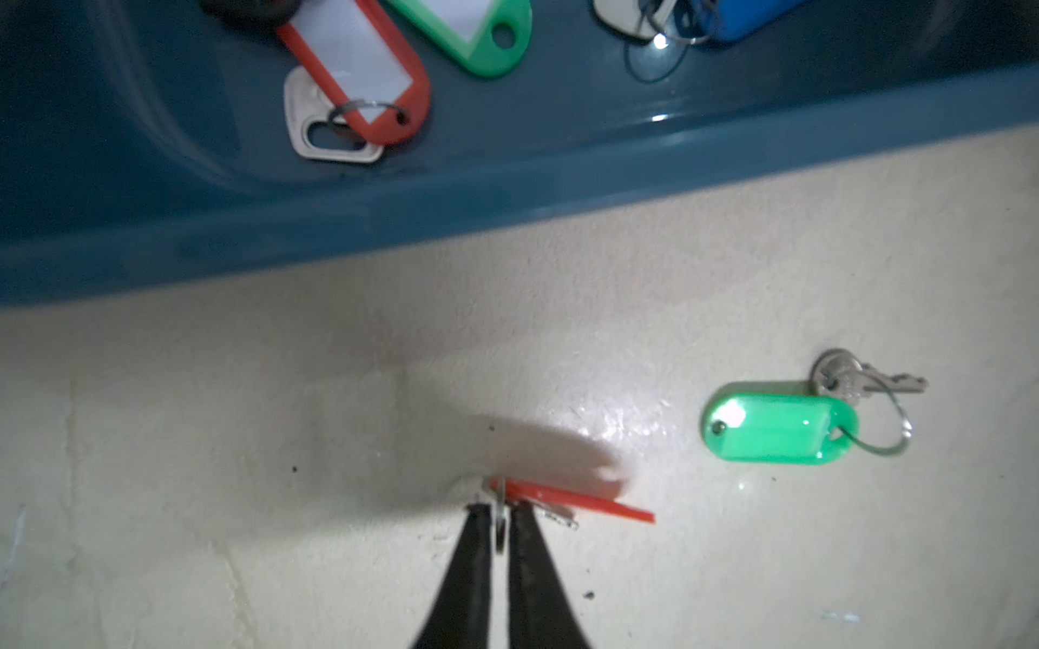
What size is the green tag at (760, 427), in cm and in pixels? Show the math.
Physical size ≈ 5.0 cm
Edge pixels: (702, 423), (857, 434)
Size in pixels = √((857 − 702)² + (434 − 423)²) = 155 px
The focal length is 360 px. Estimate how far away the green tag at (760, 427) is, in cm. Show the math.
Depth = focal length × physical size / size in pixels = 360 × 5.0 / 155 = 11.6 cm
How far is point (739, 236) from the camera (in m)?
0.105
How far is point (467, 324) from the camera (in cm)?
10.1
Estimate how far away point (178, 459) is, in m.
0.100
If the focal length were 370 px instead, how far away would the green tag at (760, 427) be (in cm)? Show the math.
Depth = focal length × physical size / size in pixels = 370 × 5.0 / 155 = 11.9 cm
